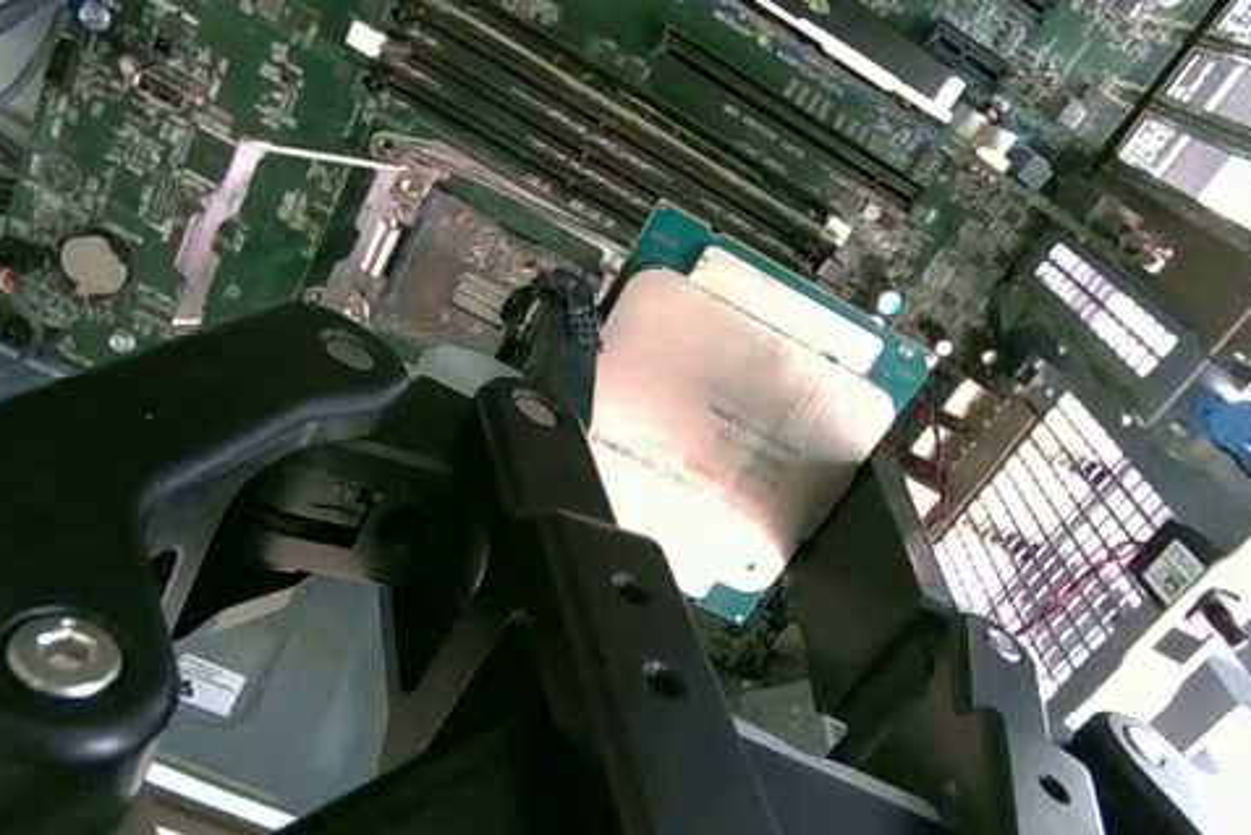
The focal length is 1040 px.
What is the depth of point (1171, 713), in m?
0.41
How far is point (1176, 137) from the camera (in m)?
0.31
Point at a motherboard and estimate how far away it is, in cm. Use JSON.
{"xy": [383, 98], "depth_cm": 30.7}
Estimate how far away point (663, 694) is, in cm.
8.3
